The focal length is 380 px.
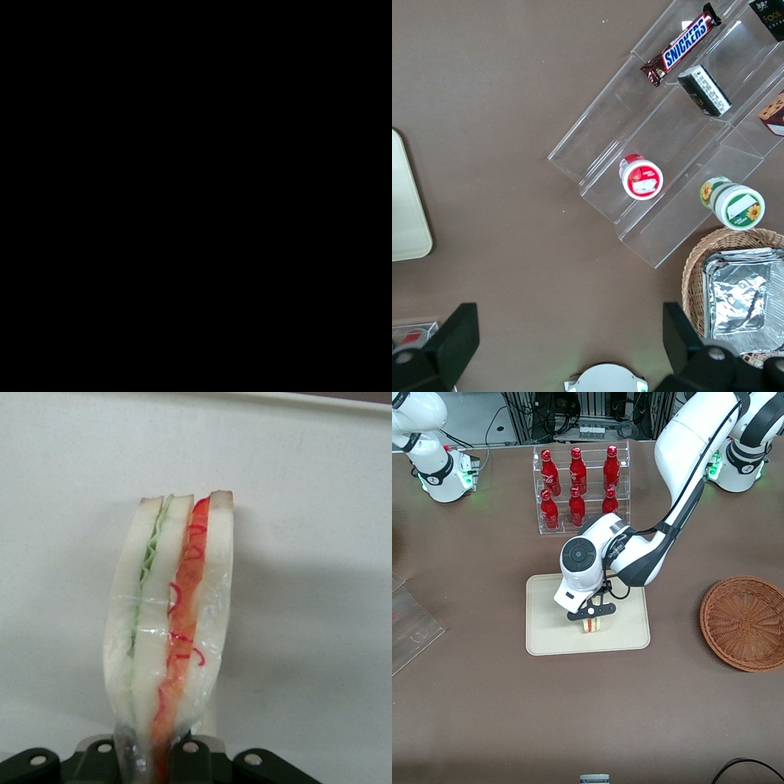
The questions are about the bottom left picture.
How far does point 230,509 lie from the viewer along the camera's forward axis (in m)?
0.178

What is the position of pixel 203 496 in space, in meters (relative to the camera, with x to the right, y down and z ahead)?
(0.004, -0.052, 0.218)

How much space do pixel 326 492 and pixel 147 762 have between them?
0.172 m

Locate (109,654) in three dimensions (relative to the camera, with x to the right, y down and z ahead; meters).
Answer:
(-0.032, 0.024, 0.137)

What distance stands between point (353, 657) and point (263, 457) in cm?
13.6

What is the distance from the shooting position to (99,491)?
21.8cm

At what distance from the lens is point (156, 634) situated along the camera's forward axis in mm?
138

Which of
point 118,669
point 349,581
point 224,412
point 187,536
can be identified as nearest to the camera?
point 118,669

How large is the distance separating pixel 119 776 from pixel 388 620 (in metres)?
0.194

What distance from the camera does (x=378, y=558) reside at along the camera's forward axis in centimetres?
22.4

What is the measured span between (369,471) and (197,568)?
4.94 inches

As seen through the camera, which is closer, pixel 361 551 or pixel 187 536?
pixel 187 536

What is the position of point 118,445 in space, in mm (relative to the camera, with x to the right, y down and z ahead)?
(-44, -80, 212)

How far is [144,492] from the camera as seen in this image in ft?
0.714

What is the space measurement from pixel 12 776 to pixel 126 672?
0.047m

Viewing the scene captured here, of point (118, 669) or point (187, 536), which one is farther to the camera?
point (187, 536)

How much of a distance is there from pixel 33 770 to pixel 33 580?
0.499 ft

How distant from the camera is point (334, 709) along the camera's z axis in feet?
0.817

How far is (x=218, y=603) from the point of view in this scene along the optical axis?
14.6 centimetres

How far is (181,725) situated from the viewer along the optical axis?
0.127 meters

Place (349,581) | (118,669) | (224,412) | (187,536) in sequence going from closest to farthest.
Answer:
(118,669), (187,536), (224,412), (349,581)

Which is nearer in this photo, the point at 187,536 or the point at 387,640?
the point at 187,536

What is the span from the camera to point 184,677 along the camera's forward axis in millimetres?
130
